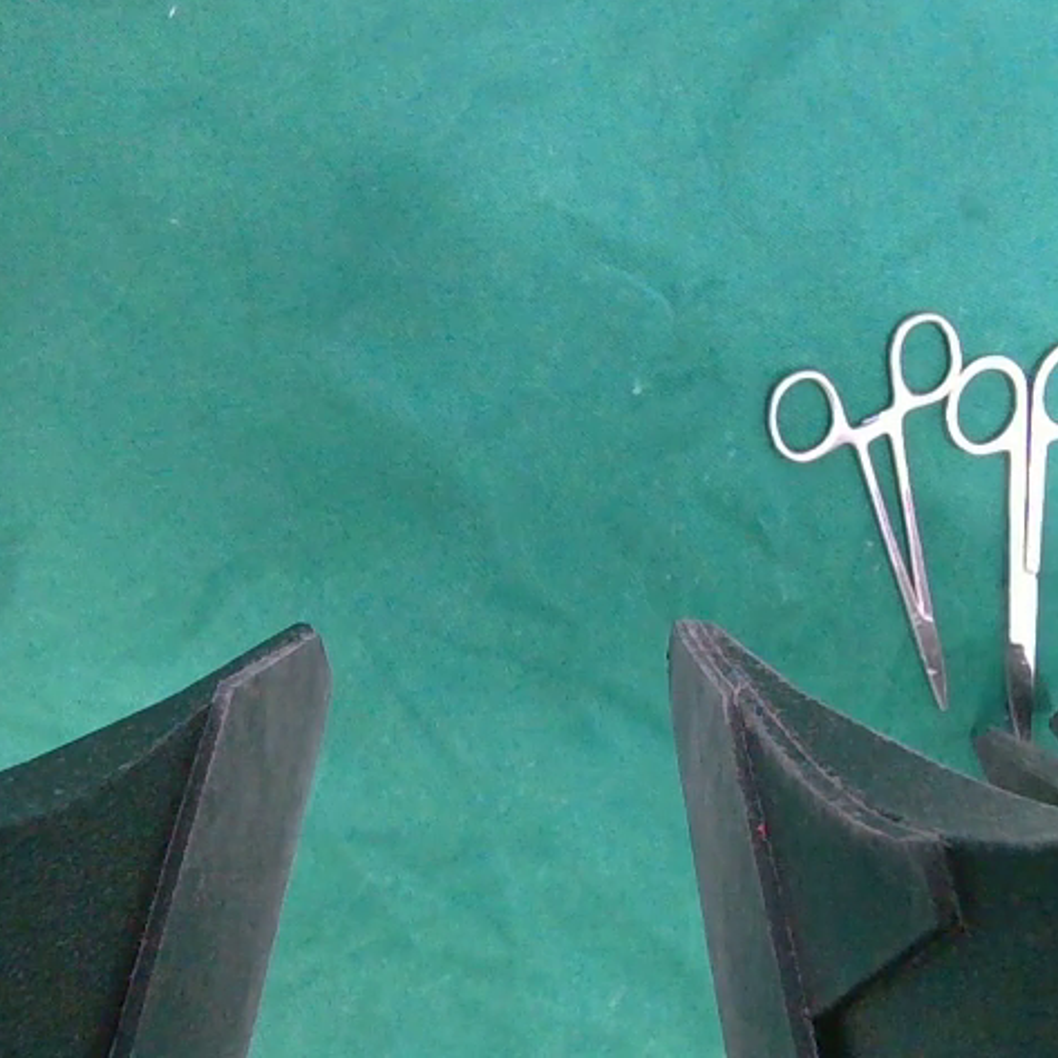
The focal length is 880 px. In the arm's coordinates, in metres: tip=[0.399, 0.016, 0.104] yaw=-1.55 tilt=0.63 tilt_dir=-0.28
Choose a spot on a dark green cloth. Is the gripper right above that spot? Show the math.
Dark green cloth: pixel (374, 314)
Going straight down, the gripper lands at: (440, 519)
Error right in the picture ≈ -0.015 m
Error up in the picture ≈ 0.052 m
Picture right, in the arm's axes = (cos(yaw), sin(yaw)) = (cos(-1.55), sin(-1.55)) = (0.021, -1.000)
Picture up, in the arm's axes = (-sin(yaw), cos(yaw)) = (1.000, 0.021)
Move = error right × picture right + error up × picture up = -0.015 × (0.021, -1.000) + 0.052 × (1.000, 0.021) = (0.052, 0.016) m
Target = tip + move = (0.399, 0.016) + (0.052, 0.016) = (0.451, 0.032) m
Distance to move = √(0.052² + 0.016²) = 0.054 m
Lined up (within 0.02 m)? 0.054 ≥ 0.02, so no
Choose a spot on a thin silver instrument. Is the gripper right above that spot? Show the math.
Thin silver instrument: pixel (884, 426)
Going straight down, the gripper lands at: (440, 519)
Error right in the picture ≈ 0.125 m
Error up in the picture ≈ 0.019 m
Picture right, in the arm's axes = (cos(yaw), sin(yaw)) = (cos(-1.55), sin(-1.55)) = (0.021, -1.000)
Picture up, in the arm's axes = (-sin(yaw), cos(yaw)) = (1.000, 0.021)
Move = error right × picture right + error up × picture up = 0.125 × (0.021, -1.000) + 0.019 × (1.000, 0.021) = (0.022, -0.125) m
Target = tip + move = (0.399, 0.016) + (0.022, -0.125) = (0.421, -0.109) m
Distance to move = √(0.022² + (-0.125)²) = 0.127 m
Lined up (within 0.02 m)? 0.127 ≥ 0.02, so no
